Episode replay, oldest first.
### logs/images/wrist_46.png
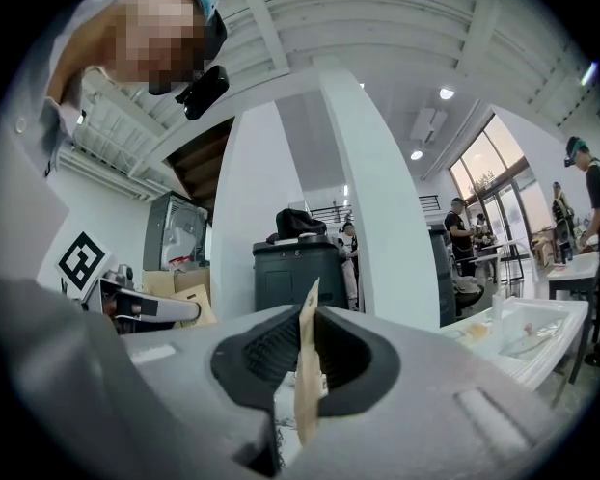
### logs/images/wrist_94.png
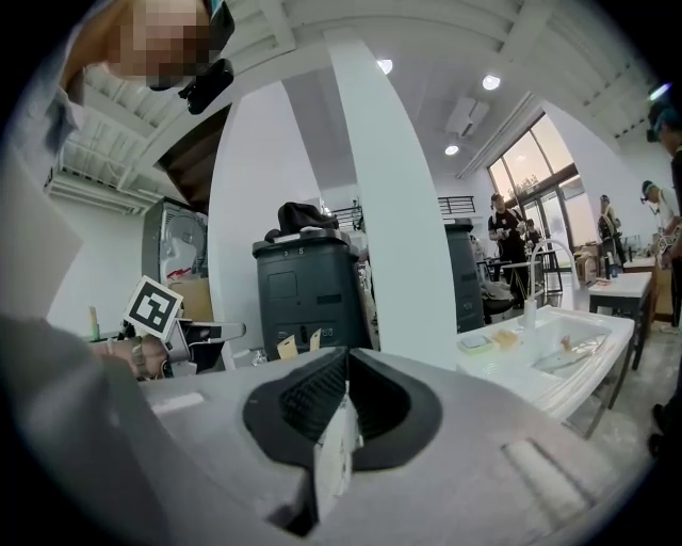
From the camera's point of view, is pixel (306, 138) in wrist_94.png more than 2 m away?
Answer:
Yes.
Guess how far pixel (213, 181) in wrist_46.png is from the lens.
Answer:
1.99 m.
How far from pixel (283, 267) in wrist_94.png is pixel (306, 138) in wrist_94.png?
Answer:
5.18 m.
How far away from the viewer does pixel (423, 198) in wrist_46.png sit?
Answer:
5.25 m.
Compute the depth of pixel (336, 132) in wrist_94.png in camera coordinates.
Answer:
4.00 m.
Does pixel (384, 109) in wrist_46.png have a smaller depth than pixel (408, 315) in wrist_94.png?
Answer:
No.
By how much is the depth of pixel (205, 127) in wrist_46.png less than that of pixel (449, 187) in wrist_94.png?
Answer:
4.48 m.
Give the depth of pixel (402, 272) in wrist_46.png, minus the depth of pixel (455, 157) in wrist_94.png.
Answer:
-4.67 m.
